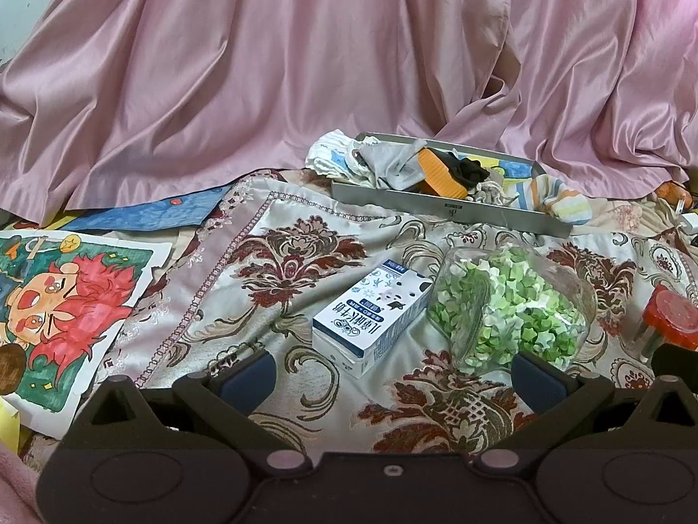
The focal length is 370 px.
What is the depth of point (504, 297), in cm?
28.6
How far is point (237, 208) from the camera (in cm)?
42.1
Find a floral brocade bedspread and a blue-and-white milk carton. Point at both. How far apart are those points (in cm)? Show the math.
Floral brocade bedspread: pixel (272, 271), depth ≈ 35.3 cm
Blue-and-white milk carton: pixel (371, 315), depth ≈ 29.2 cm
Offset across the image ≈ 10.8 cm
Depth offset = 35.3 - 29.2 = 6.1 cm
Straight-line distance = √(offset across the image² + depth offset²) = √(10.8² + 6.1²) = 12.4 cm
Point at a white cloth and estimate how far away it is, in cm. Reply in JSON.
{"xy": [330, 154], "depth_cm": 49.3}
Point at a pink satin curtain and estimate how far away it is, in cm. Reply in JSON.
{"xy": [340, 51], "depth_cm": 59.4}
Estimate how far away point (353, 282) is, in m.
0.345
